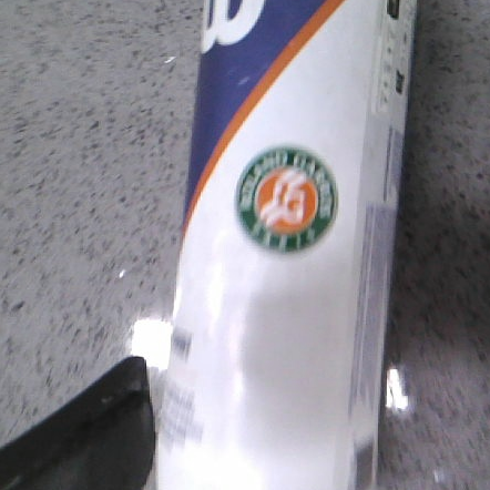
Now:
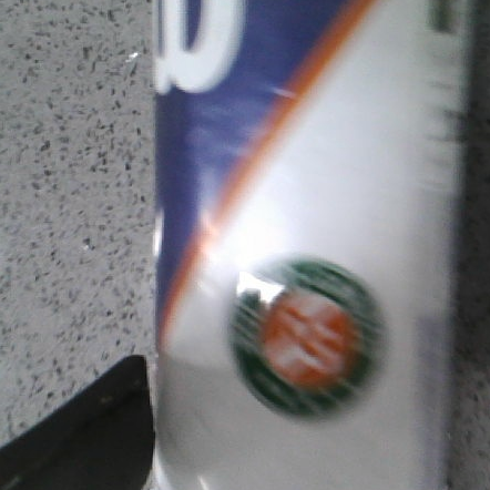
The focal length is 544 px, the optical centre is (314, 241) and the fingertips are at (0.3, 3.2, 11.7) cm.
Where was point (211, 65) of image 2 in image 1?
[243, 26]
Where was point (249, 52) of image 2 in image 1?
[273, 19]
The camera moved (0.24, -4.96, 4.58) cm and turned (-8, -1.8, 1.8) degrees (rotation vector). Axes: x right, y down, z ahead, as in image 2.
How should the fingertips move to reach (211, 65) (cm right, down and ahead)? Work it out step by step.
Same point in image 1: (243, 26)
Lens distortion: small
With the camera's turn undone = (243, 26) rotated by (8, 1.8, -1.8) degrees = (248, -64)
Parallax in y = -64 - 65 = -129 px
Pixels from centre = -64 - 241 = -305 px
Depth = (focal length * move down - pixels from centre * move ahead) / parallax = (544 * (-4.96) - (-305) * 4.58) / (-129) = (-2698.24 - (-1396.9)) / (-129) = -1301.34 / (-129) = 10.1 cm
Right of the camera = (x - centre x) * depth / focal length = (211 - 314) * 10.1 / 544 = -1.9 cm
Down from the camera = (y - centre y) * depth / focal length = (65 - 241) * 10.1 / 544 = -3.3 cm
Offset = (right, down, depth) - fingertips = (-1.9, -3.3, 10.1) - (0.3, 3.2, 11.7) = (-2.2, -6.5, -1.6) cm
Between the fingers? no
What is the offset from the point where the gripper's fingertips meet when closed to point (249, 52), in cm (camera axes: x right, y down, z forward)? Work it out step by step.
Same point in image 1: (273, 19)
Lens distortion: small
With the camera's turn undone = (273, 19) rotated by (8, 1.8, -1.8) degrees = (279, -74)
Parallax in y = -74 - 52 = -126 px
Pixels from centre = -74 - 241 = -315 px
Depth = (focal length * move down - pixels from centre * move ahead) / parallax = (544 * (-4.96) - (-315) * 4.58) / (-126) = (-2698.24 - (-1442.7)) / (-126) = -1255.54 / (-126) = 10.0 cm
Right of the camera = (x - centre x) * depth / focal length = (249 - 314) * 10.0 / 544 = -1.2 cm
Down from the camera = (y - centre y) * depth / focal length = (52 - 241) * 10.0 / 544 = -3.5 cm
Offset = (right, down, depth) - fingertips = (-1.2, -3.5, 10.0) - (0.3, 3.2, 11.7) = (-1.5, -6.7, -1.7) cm
Between the fingers? no
